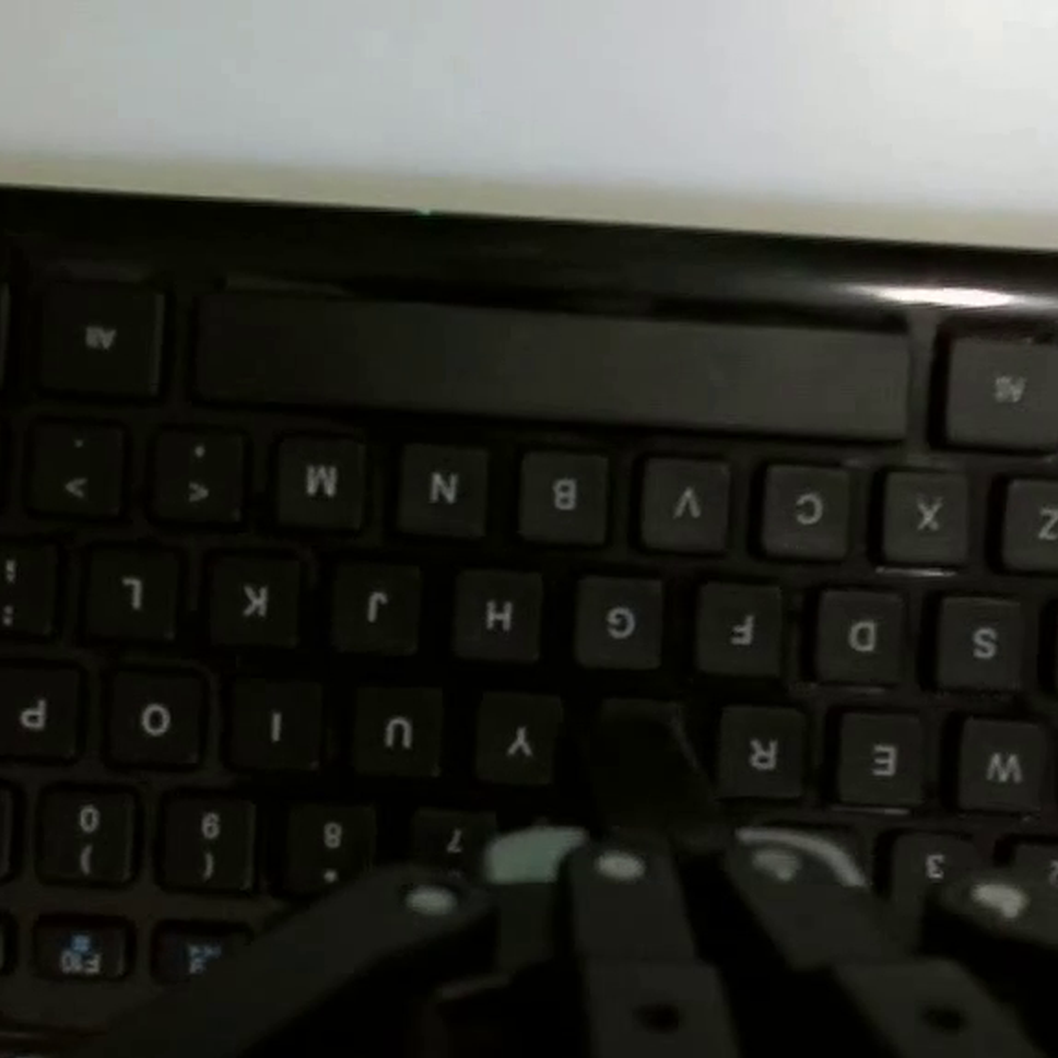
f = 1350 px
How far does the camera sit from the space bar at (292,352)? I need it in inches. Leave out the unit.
8.1

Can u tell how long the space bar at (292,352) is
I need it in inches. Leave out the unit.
4.3

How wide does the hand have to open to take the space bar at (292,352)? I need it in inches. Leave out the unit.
0.6

